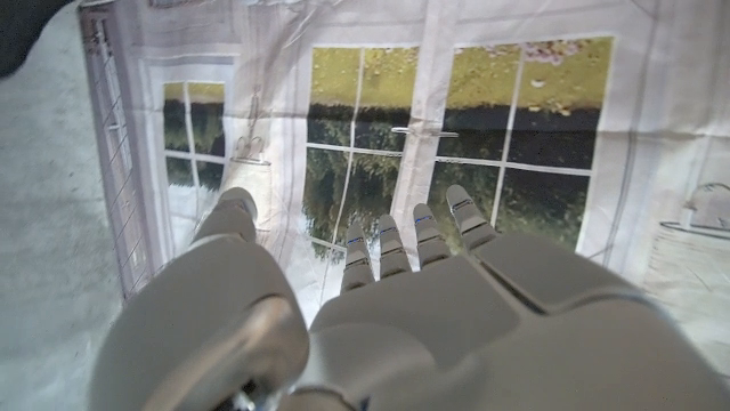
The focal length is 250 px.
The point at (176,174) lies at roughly fifty-four centimetres from the camera.
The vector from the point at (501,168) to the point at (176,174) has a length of sixty centimetres.
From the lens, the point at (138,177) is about fifty-seven centimetres away.
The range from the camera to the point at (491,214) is twenty-eight centimetres.
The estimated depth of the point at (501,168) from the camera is twenty-eight centimetres.
